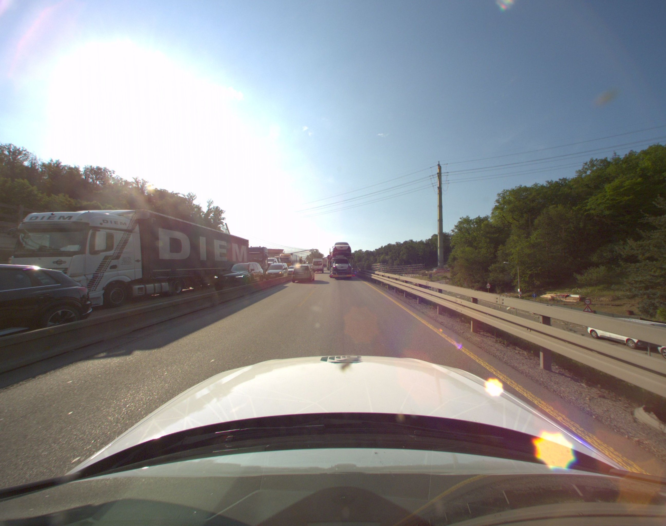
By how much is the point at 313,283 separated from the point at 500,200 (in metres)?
65.4

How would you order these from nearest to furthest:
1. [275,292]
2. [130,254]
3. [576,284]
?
[130,254], [275,292], [576,284]

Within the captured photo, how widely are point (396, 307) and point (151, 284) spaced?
11.0 m

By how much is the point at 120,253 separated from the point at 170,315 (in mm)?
4953

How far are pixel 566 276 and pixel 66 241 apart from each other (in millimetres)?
63848

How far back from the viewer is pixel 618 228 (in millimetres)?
47032

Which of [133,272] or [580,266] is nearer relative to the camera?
[133,272]

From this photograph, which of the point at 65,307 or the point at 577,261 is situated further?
the point at 577,261

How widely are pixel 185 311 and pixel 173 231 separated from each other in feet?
23.8

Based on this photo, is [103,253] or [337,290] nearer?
[103,253]

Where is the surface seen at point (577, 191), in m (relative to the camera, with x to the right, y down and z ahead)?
(54.66, -15.84, 56.80)

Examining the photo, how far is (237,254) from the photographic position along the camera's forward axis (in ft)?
71.0

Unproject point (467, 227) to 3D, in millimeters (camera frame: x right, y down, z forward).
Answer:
(41156, -10784, 78943)

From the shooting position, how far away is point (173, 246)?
13.0 metres

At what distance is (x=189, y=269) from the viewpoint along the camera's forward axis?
47.1ft

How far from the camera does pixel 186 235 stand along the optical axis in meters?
14.2

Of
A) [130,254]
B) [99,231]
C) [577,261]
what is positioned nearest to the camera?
[99,231]

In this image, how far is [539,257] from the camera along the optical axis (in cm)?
4757

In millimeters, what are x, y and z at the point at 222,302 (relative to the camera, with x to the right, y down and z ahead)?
(-4717, 1657, 10252)

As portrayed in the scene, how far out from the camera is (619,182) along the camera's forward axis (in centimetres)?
4921

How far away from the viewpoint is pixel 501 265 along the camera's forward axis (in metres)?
54.0

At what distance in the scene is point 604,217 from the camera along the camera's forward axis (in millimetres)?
48319

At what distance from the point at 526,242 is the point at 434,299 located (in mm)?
54266
